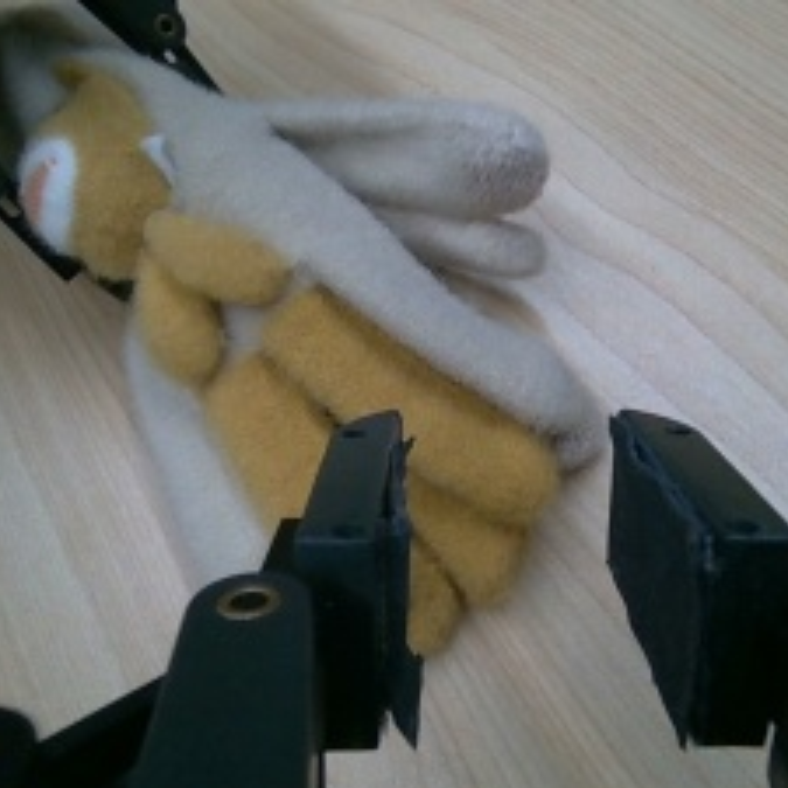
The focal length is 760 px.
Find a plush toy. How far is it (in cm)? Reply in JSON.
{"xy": [271, 208], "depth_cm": 15.6}
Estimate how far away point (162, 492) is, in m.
0.182
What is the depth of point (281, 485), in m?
0.162
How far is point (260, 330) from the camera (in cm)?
16.2
